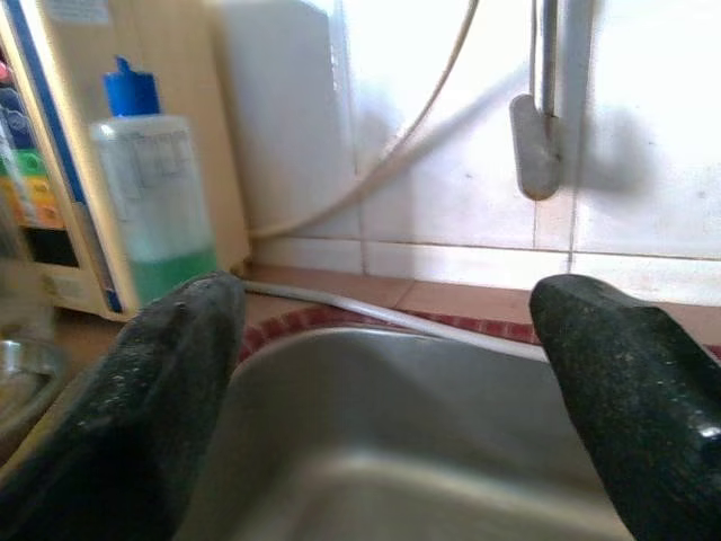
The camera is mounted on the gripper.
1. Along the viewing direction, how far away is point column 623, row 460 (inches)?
2.7
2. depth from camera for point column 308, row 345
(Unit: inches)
14.8
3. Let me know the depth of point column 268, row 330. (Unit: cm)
37.7
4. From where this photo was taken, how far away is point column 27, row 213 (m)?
0.357
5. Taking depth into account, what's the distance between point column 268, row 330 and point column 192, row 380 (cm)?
31.3
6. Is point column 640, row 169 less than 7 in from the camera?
no
